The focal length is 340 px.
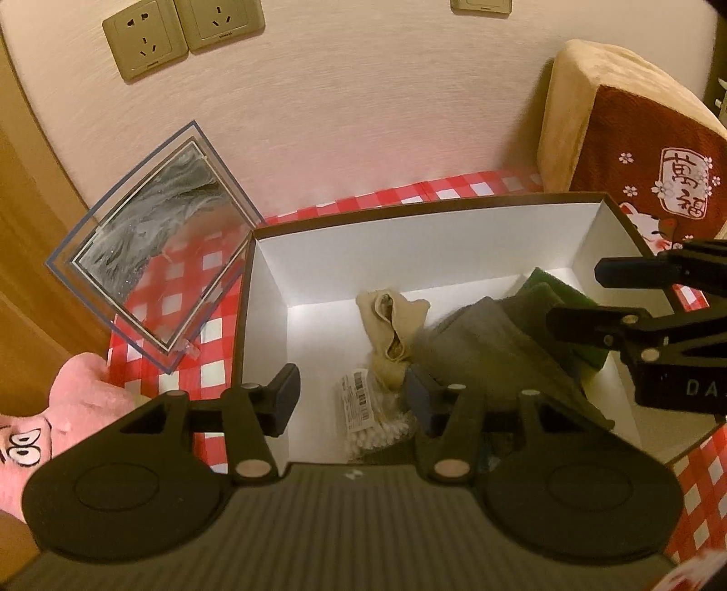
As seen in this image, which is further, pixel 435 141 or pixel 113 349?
pixel 435 141

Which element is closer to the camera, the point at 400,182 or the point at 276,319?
the point at 276,319

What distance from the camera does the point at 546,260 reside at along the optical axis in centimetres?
32.7

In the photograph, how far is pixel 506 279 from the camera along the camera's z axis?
343mm

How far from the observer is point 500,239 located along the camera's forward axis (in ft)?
0.975

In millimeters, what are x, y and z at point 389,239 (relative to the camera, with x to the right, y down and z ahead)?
(31, -42, 287)

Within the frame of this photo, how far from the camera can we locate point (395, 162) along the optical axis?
1.433ft

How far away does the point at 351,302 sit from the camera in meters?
0.349

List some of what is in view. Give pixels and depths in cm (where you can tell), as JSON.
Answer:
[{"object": "red-checked desk", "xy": [215, 352], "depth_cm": 33.4}, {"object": "green cloth", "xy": [561, 291]}]

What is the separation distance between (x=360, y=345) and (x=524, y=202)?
0.661ft

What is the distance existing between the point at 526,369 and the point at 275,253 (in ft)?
0.761

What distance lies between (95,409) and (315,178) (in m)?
0.368

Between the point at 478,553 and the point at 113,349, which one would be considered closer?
the point at 478,553

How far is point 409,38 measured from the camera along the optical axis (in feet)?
1.006

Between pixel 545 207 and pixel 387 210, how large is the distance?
14.8 cm

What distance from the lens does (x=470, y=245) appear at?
30.0 cm

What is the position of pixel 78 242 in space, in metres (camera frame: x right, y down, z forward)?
(-0.244, -0.041, 0.226)

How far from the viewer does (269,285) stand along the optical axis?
11.73 inches
